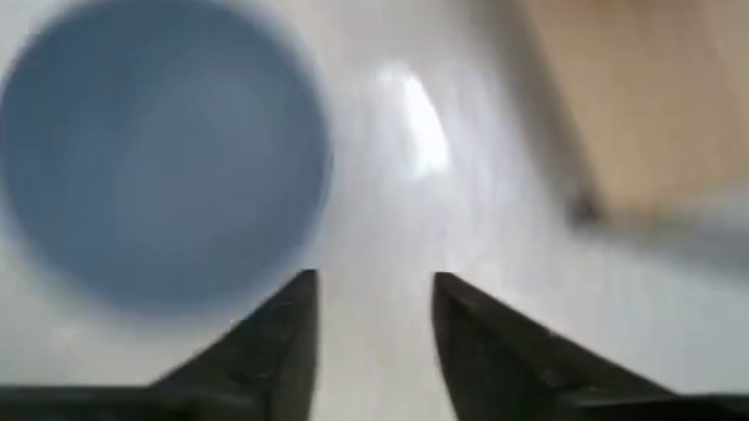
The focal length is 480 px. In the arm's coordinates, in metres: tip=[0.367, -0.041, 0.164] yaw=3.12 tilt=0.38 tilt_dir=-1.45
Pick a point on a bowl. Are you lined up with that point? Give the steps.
Bowl: at (161, 148)
Going straight down, the gripper lands at: (367, 246)
Offset right in the picture: about -0.120 m
Offset up in the picture: about 0.057 m
Picture right, in the arm's axes = (cos(yaw), sin(yaw)) = (cos(3.12), sin(3.12)) = (-1.000, 0.022)
Picture up, in the arm's axes = (-sin(yaw), cos(yaw)) = (-0.022, -1.000)
Move = offset right * picture right + offset up * picture up = -0.120 * (-1.000, 0.022) + 0.057 * (-0.022, -1.000) = (0.119, -0.060) m
New position = tip + move = (0.367, -0.041) + (0.119, -0.060) = (0.486, -0.101) m
Length of the move = sqrt(0.119^2 + (-0.060)^2) = 0.133 m
Lined up (within 0.02 m)? 0.133 >= 0.02, so no
